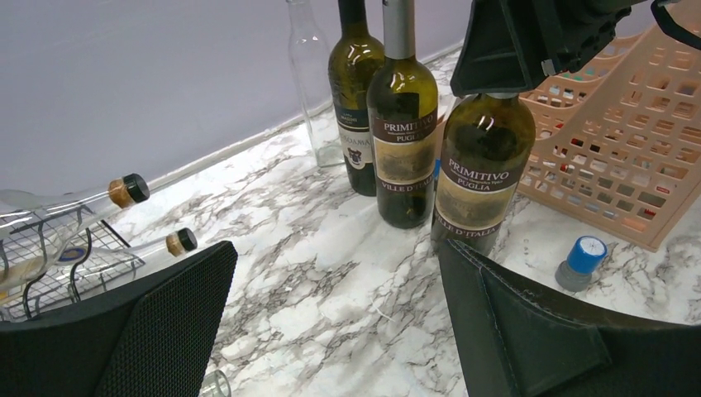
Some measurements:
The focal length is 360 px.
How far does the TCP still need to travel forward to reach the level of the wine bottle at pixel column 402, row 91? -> about 21.6 cm
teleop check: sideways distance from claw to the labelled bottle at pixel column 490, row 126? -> 11.8 cm right
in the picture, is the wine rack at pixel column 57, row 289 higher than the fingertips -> no
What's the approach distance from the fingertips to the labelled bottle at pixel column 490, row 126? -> about 14.8 cm
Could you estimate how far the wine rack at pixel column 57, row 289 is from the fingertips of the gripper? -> about 42.5 cm
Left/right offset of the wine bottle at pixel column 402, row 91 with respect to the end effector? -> 5.6 cm right
